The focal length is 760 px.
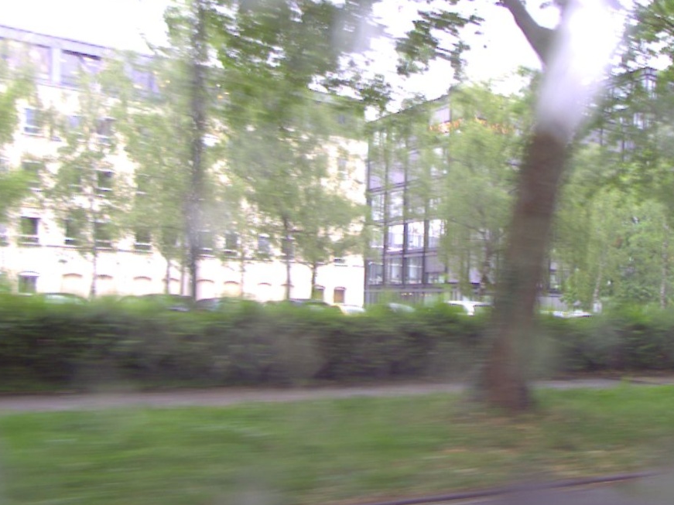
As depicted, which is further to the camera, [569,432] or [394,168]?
[394,168]

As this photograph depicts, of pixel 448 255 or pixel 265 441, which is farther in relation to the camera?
pixel 448 255

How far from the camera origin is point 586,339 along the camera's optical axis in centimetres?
1881

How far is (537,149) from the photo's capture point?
10578 millimetres

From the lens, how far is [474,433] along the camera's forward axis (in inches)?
367

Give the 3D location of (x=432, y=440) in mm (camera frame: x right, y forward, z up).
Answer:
(1132, 8827, -2136)

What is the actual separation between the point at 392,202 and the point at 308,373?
21.0 m

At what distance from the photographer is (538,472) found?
7.78m

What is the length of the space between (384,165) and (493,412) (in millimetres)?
27472

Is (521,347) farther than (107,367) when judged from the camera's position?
No

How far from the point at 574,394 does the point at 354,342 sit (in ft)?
15.7

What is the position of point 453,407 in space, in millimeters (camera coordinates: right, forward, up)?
(1622, 10417, -2083)

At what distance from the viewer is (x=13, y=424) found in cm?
854

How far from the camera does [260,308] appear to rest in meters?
14.4

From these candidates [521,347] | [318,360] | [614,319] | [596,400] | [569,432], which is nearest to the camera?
[569,432]

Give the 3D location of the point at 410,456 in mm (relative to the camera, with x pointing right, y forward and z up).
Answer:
(806, 8160, -2142)

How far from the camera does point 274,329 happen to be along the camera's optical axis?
14588 mm

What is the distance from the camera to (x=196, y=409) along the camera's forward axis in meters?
10.1

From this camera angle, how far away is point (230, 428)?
8.60m

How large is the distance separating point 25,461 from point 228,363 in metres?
7.25

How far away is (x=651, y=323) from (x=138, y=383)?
527 inches

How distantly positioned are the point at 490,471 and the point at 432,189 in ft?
94.0

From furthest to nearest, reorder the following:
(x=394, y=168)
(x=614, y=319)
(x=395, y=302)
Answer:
1. (x=394, y=168)
2. (x=614, y=319)
3. (x=395, y=302)
